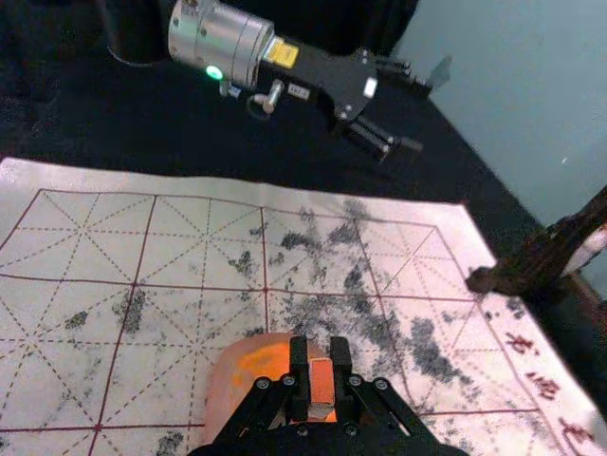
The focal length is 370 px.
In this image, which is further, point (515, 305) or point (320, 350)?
point (515, 305)

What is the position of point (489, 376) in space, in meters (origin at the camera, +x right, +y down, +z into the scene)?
(0.146, 0.115, 0.287)

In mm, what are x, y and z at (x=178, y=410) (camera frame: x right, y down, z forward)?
(-73, 109, 221)

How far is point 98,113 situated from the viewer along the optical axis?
1.409ft

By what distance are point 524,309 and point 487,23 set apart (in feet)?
1.559

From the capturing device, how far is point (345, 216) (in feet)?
1.291

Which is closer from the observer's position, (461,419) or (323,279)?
(461,419)

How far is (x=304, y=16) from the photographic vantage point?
2.712 ft

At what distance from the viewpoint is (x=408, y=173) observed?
19.27 inches

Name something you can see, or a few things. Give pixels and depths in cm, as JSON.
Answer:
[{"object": "orange-ended block", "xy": [321, 381], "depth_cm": 14.8}]

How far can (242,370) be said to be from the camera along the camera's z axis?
0.770 feet

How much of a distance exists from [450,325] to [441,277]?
5.4cm

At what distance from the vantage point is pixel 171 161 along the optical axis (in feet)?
1.287

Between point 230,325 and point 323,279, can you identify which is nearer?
point 230,325

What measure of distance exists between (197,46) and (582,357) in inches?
16.41

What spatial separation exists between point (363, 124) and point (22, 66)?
2.372 feet

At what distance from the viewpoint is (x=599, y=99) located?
1.358 feet

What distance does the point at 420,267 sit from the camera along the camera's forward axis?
0.362 m
